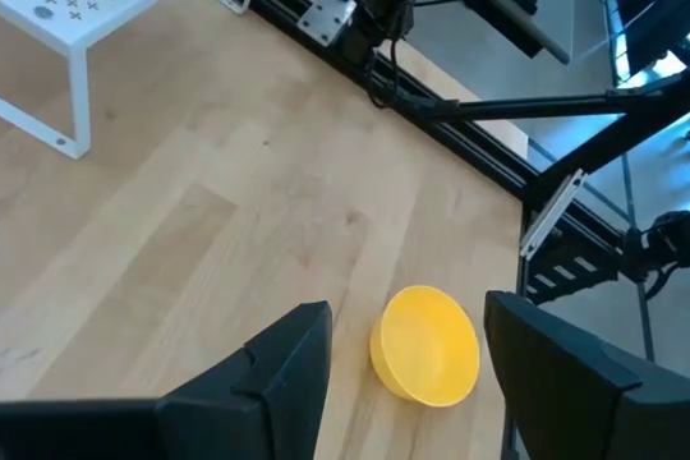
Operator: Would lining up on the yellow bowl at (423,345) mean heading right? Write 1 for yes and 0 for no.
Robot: 1
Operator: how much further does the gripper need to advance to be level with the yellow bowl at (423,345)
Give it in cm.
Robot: 28.6
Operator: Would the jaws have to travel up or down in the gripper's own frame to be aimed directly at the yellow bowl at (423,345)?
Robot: down
